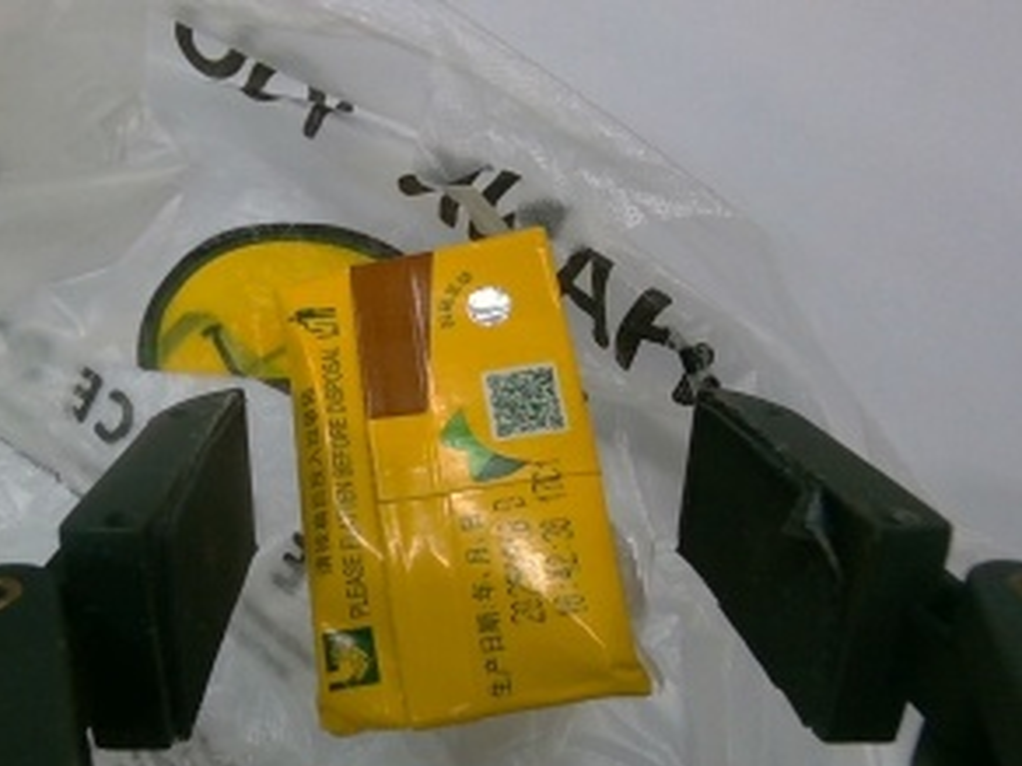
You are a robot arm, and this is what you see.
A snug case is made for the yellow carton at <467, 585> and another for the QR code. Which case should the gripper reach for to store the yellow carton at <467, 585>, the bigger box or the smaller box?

the bigger box

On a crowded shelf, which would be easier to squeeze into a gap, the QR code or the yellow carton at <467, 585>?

the QR code

